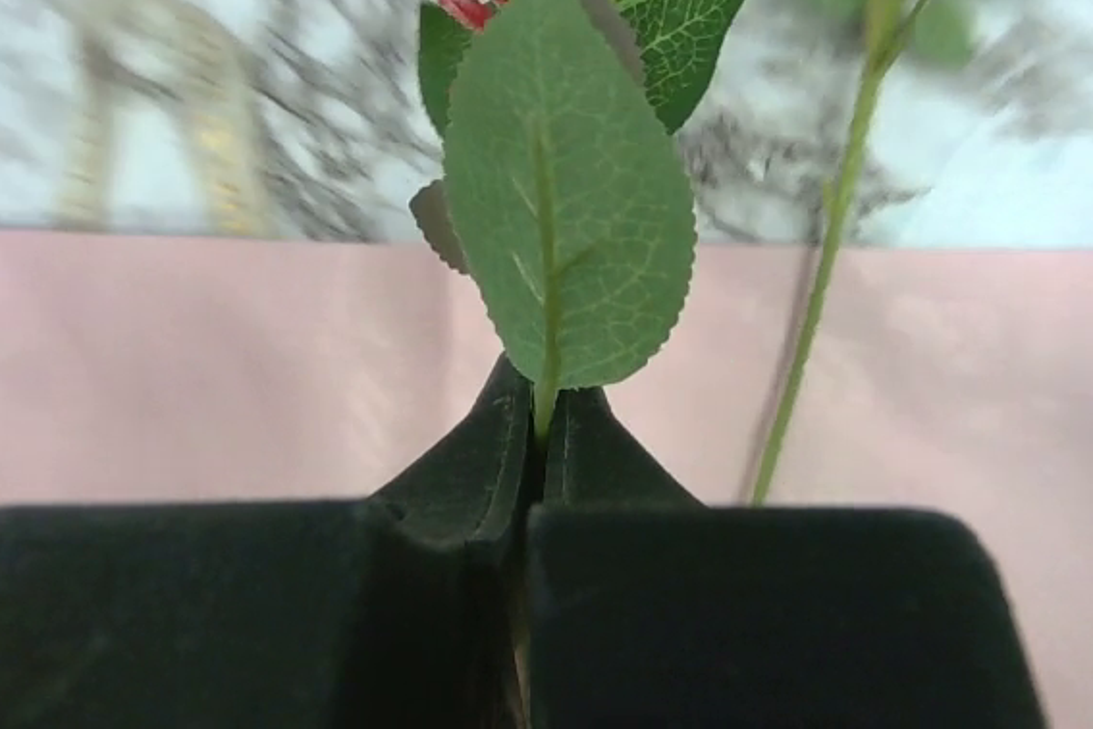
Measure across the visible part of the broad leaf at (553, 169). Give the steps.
Real span ≈ 4.5 cm
Edge pixels: (488, 25), (643, 364)
Span in the image = sqrt((643 - 488)^2 + (364 - 25)^2) = 373 px
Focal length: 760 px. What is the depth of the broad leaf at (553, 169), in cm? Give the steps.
Distance from the camera = focal length * real span / span in the image = 760 * 4.5 / 373 = 9.2 cm
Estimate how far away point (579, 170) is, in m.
0.083
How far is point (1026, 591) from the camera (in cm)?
25.9
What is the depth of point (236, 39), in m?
0.297
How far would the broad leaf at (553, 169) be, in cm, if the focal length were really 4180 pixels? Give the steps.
Distance from the camera = focal length * real span / span in the image = 4180 * 4.5 / 373 = 50.4 cm
